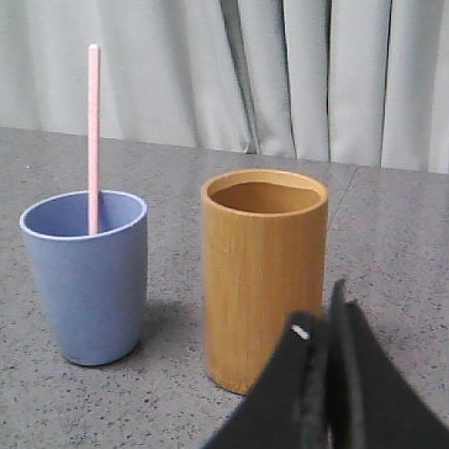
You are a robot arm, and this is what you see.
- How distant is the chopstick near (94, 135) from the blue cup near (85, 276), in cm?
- 10.9 cm
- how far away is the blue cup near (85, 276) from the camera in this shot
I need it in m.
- 0.382 m
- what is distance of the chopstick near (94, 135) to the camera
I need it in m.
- 0.437 m
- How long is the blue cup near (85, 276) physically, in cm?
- 12.1 cm
